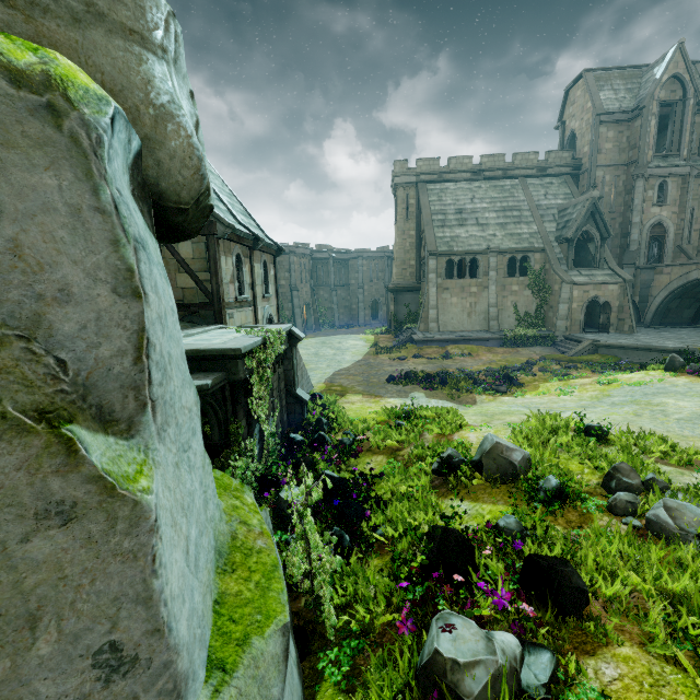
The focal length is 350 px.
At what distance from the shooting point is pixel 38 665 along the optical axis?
5.84ft

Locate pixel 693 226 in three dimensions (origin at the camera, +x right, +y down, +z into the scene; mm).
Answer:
(29408, -10519, 29922)

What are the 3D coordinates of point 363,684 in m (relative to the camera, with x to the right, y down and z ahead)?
(0.15, 3.65, 3.82)

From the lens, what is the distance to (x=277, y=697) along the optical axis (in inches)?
112

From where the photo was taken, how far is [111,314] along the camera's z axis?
92.2 inches

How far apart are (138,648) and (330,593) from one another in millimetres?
3136

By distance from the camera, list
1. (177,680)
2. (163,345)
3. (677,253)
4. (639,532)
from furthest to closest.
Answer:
(677,253) > (639,532) > (163,345) > (177,680)

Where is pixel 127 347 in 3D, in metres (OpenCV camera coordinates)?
(-1.54, -0.02, 2.42)

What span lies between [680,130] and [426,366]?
1179 inches

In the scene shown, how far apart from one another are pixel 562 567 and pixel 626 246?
36658mm

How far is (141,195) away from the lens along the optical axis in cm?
331

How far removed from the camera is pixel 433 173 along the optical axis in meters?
33.2

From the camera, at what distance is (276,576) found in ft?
11.5

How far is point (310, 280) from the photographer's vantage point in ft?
144

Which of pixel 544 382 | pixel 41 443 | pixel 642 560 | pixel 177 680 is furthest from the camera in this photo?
pixel 544 382

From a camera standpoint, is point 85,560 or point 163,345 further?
point 163,345

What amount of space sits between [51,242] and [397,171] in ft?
118

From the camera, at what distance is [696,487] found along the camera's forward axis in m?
6.08

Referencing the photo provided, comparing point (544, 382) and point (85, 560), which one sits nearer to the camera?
point (85, 560)

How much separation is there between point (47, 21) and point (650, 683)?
7640mm

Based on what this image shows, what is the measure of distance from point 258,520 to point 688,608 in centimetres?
486

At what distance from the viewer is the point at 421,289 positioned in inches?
1358

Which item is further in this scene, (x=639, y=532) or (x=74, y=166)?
(x=639, y=532)
